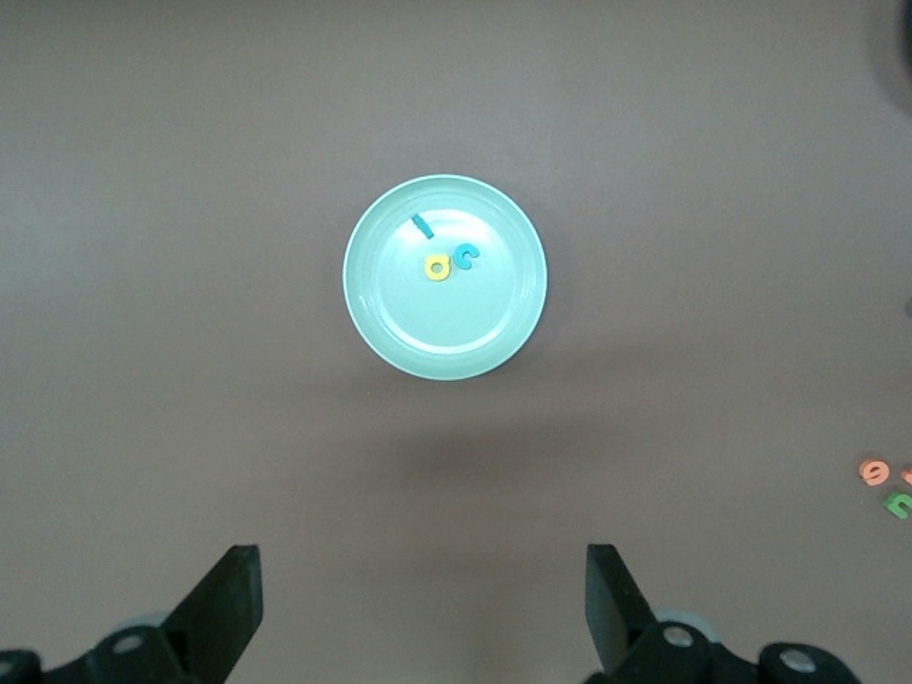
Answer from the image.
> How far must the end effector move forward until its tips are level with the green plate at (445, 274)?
39.2 cm forward.
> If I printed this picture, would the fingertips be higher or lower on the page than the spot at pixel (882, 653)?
Higher.
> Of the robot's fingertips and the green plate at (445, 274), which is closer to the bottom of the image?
The robot's fingertips.
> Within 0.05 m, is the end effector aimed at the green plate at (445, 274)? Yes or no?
no
